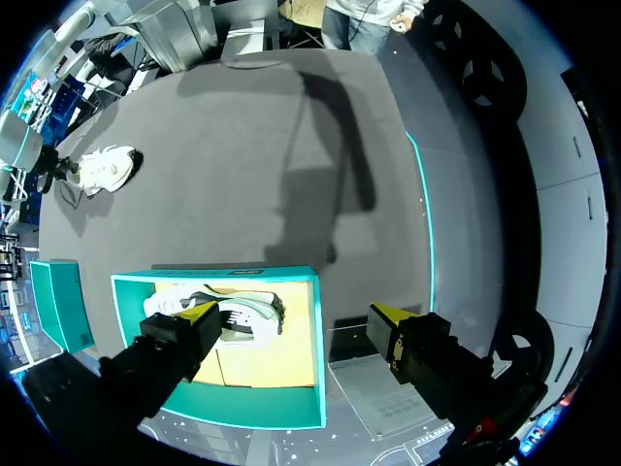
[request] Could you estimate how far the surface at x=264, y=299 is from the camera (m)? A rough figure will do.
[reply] Estimated at 0.36 m.
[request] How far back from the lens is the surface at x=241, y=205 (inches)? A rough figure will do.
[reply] Somewhere near 16 in.
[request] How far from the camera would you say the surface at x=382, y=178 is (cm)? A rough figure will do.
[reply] Roughly 42 cm from the viewpoint.
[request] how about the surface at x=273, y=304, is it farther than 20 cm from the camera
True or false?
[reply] true
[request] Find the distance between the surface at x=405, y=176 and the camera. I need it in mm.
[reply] Maybe 427 mm.
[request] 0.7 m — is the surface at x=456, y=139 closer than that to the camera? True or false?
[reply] false
